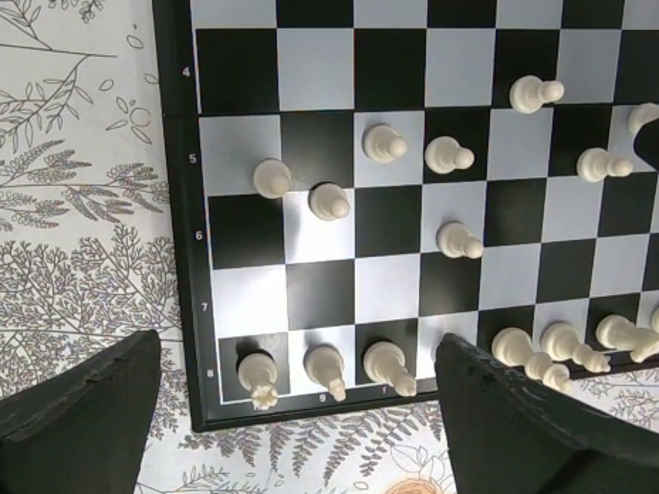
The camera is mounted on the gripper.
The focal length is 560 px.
To crop the cream-white rook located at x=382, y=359 out of this picture while leaving the white pawn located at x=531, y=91 in, which edge, left or right, should the crop come from? left
Suppose the white pawn and the cream-white rook swapped spots. In the image, which side of the cream-white rook would the white pawn then be on: right or left? left
If pixel rows were numbered from the bottom of the photo upward, which of the cream-white rook or the white pawn would sit on a lower-numbered row? the cream-white rook
